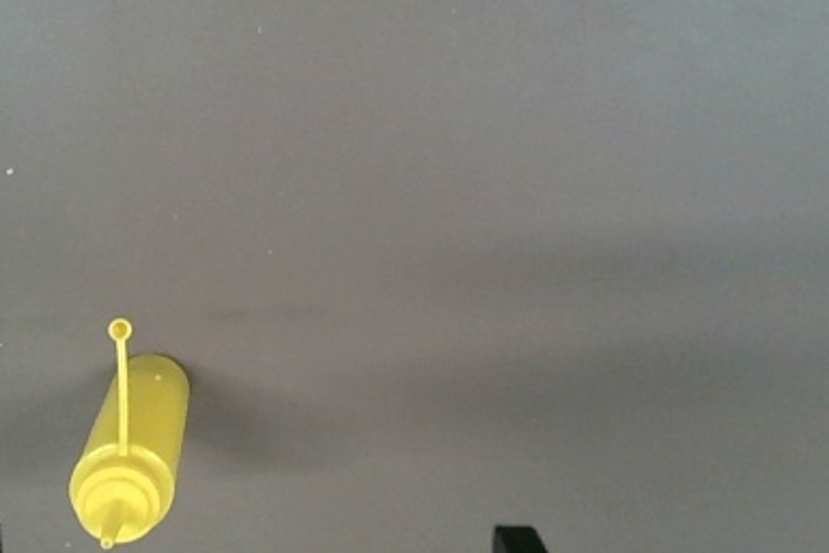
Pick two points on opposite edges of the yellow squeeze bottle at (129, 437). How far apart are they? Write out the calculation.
True size ≈ 4.3 cm
Endpoints: (94, 428), (180, 450)
Apparent size = √((180 - 94)² + (450 - 428)²) = 89 px
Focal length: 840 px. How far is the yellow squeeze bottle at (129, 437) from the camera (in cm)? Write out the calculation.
Depth = focal length × true size / apparent size = 840 × 4.3 / 89 = 40.6 cm
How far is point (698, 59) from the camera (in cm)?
49.6
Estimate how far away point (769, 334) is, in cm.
52.9
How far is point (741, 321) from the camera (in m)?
0.526
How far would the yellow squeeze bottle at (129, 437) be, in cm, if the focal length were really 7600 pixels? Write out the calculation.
Depth = focal length × true size / apparent size = 7600 × 4.3 / 89 = 367.2 cm
